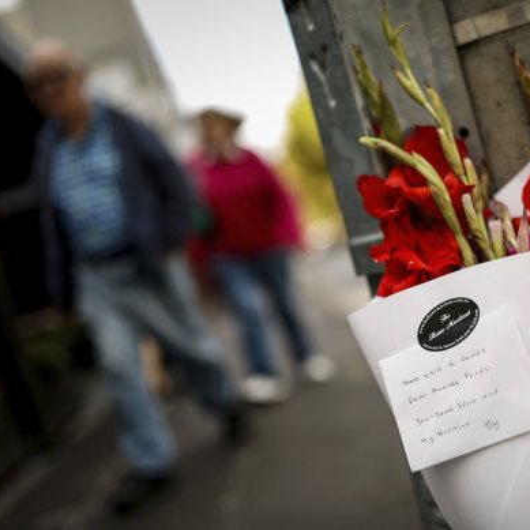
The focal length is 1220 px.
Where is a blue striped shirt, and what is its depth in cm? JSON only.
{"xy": [90, 190], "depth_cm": 456.1}
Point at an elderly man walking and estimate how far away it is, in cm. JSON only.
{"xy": [123, 258], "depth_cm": 460.4}
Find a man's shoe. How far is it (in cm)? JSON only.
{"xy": [138, 491], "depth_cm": 453.3}
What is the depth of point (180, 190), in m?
4.837
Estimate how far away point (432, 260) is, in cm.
236.9
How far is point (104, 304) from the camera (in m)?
4.596
